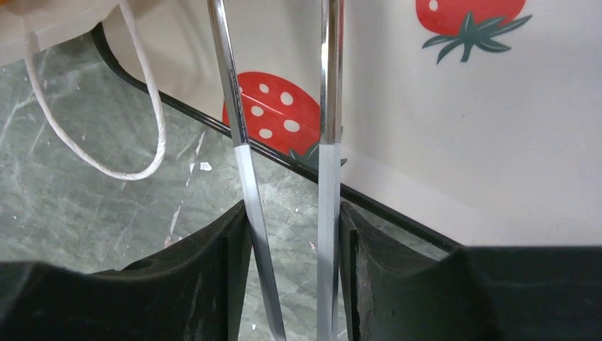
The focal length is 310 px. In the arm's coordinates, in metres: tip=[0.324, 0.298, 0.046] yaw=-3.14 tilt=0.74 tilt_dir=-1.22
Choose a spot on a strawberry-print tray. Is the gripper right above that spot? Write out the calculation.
Strawberry-print tray: at (471, 143)
Going straight down, the gripper lands at: (315, 190)
Offset right in the image ≈ 0.080 m
Offset up in the image ≈ 0.031 m
Image right, in the arm's axes = (cos(yaw), sin(yaw)) = (cos(-3.14), sin(-3.14)) = (-1.000, -0.002)
Image up, in the arm's axes = (-sin(yaw), cos(yaw)) = (0.002, -1.000)
Move = offset right · image right + offset up · image up = 0.080 · (-1.000, -0.002) + 0.031 · (0.002, -1.000) = (-0.080, -0.031) m
Goal = tip + move = (0.324, 0.298) + (-0.080, -0.031) = (0.244, 0.267) m
Length of the move = √((-0.080)² + (-0.031)²) = 0.086 m
Lined up (within 0.02 m)? 0.086 ≥ 0.02, so no
